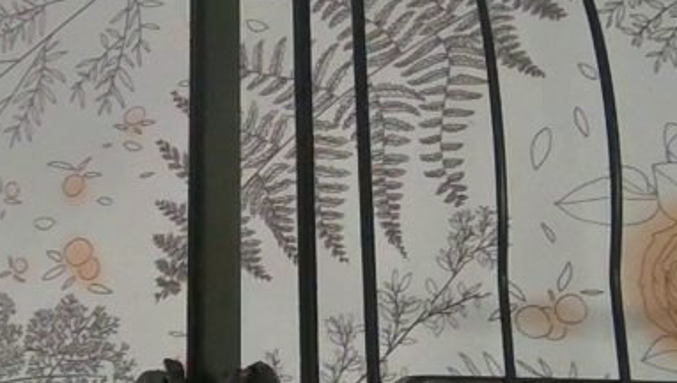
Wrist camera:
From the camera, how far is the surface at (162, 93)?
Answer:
That's 10.4 in.
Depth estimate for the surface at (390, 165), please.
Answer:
About 9.7 in from the camera.
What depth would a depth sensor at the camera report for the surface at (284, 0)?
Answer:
10.3 in or so.
